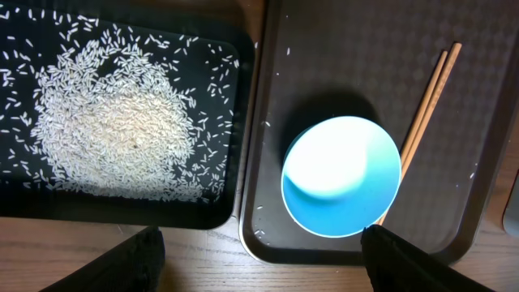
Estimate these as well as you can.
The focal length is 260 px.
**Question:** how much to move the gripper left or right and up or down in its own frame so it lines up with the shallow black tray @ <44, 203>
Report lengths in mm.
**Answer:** left by 205mm, down by 85mm

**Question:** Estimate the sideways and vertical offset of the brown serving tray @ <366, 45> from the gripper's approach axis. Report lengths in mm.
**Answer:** right by 111mm, up by 47mm

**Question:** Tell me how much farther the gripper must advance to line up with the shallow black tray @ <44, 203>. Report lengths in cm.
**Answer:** 12.6cm

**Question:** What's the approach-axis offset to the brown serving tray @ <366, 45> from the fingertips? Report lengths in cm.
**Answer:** 22.2cm

